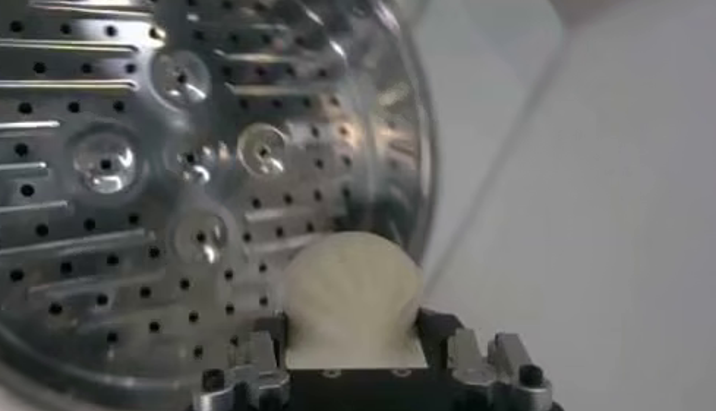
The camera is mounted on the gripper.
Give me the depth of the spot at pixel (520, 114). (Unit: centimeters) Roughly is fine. 65 cm, roughly.
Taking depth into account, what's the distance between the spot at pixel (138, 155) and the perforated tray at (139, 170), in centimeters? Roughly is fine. Just about 1 cm.
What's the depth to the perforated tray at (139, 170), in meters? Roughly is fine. The perforated tray at (139, 170) sits about 0.29 m away.
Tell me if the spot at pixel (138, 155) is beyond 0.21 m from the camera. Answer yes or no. yes
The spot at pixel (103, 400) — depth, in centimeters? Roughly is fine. Close to 25 cm.
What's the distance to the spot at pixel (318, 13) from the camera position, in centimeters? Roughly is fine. Close to 35 cm.
